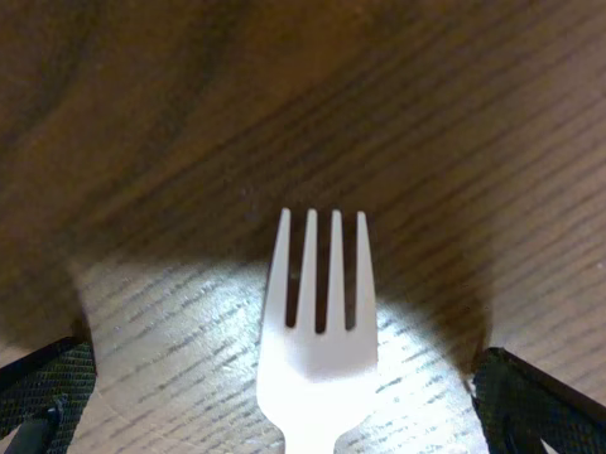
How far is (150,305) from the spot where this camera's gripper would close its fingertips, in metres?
0.03

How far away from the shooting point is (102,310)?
0.09 metres

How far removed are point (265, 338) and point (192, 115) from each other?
4.8 centimetres

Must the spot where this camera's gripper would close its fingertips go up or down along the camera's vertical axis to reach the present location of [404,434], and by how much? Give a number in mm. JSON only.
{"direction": "down", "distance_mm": 19}

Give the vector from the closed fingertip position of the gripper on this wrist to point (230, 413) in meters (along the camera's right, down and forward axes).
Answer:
(-0.013, 0.012, 0.006)

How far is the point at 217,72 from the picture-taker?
2.92 inches

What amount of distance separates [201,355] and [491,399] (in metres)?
0.07

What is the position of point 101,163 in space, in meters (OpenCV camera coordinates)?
(-0.040, -0.013, 0.079)

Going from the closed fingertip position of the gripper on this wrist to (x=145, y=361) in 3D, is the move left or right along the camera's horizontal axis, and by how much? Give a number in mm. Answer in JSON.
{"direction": "left", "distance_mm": 32}

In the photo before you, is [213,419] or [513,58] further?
[213,419]

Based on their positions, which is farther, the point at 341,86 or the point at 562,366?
the point at 562,366

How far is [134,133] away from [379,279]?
5.9cm

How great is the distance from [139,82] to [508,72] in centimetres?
6.8

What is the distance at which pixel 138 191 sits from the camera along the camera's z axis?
0.08m

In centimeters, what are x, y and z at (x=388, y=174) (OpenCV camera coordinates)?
(1.7, -1.0, 8.3)

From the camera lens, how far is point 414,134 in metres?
0.08

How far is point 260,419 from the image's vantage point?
10.2 cm

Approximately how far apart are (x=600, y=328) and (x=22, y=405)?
12.3 cm

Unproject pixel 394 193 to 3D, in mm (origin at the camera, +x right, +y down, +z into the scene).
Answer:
(18, -7, 84)

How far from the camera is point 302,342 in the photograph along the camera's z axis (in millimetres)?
86

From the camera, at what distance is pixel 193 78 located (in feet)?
0.24

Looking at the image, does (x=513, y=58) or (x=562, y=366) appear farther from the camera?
(x=562, y=366)

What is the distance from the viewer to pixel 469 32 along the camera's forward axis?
75mm

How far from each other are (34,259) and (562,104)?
0.11 metres

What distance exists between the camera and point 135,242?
0.278 feet
